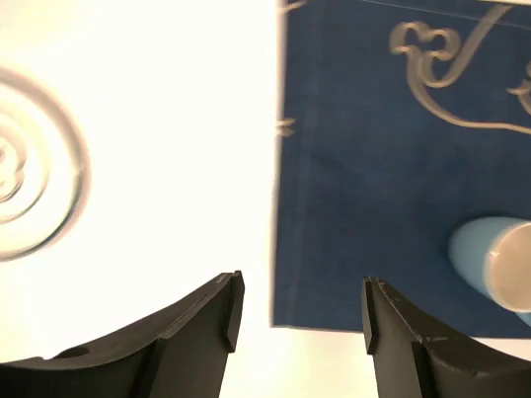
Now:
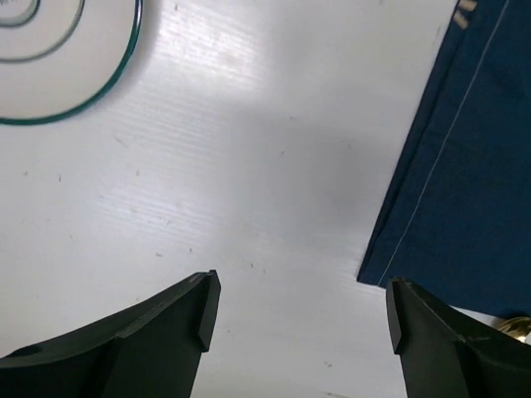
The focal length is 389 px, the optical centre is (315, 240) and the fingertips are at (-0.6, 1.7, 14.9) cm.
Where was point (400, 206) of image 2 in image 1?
[283, 261]
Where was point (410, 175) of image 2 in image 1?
[282, 237]
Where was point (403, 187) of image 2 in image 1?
[281, 246]
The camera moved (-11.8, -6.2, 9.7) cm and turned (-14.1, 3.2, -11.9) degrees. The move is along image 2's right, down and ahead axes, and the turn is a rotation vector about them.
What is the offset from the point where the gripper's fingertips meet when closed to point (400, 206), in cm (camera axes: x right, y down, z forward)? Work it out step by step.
Same point in image 1: (283, 261)
Lens distortion: small
With the camera's turn undone = (283, 261) rotated by (14.1, -3.2, 11.9) degrees = (267, 155)
Disparity in x = 267 − 400 = -133 px
Pixels from centre = 267 − 315 = -48 px
Depth = (focal length × move right − pixels from centre × move ahead) / disparity = (389 × (-11.8) − (-48) × 9.7) / (-133) = (-4590.2 − (-465.6)) / (-133) = -4124.6 / (-133) = 31.0 cm
Right of the camera = (x − centre x) × depth / focal length = (400 − 315) × 31.0 / 389 = 6.8 cm
Down from the camera = (y − centre y) × depth / focal length = (206 − 240) × 31.0 / 389 = -2.7 cm
From the fingertips = (right, down, depth) − fingertips = (6.8, -2.7, 31.0) − (-0.6, 1.7, 14.9) = (7.4, -4.4, 16.1) cm
Between the fingers? no
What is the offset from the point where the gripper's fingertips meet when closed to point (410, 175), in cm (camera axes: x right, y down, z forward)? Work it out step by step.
Same point in image 1: (282, 237)
Lens distortion: small
With the camera's turn undone = (282, 237) rotated by (14.1, -3.2, 11.9) degrees = (270, 130)
Disparity in x = 270 − 410 = -140 px
Pixels from centre = 270 − 315 = -45 px
Depth = (focal length × move right − pixels from centre × move ahead) / disparity = (389 × (-11.8) − (-45) × 9.7) / (-140) = (-4590.2 − (-436.5)) / (-140) = -4153.7 / (-140) = 29.7 cm
Right of the camera = (x − centre x) × depth / focal length = (410 − 315) × 29.7 / 389 = 7.3 cm
Down from the camera = (y − centre y) × depth / focal length = (175 − 240) × 29.7 / 389 = -5.0 cm
From the fingertips = (right, down, depth) − fingertips = (7.3, -5.0, 29.7) − (-0.6, 1.7, 14.9) = (7.9, -6.7, 14.8) cm
Between the fingers? no
